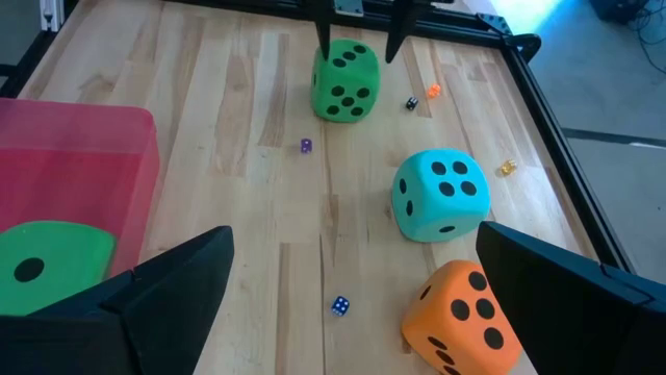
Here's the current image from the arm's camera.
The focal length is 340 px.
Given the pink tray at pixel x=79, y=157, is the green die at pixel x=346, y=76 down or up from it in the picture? up
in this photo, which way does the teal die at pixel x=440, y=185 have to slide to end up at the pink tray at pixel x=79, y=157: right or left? left
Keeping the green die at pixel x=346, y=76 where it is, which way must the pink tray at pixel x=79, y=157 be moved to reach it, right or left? right
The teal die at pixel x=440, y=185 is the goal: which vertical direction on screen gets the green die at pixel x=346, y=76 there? down
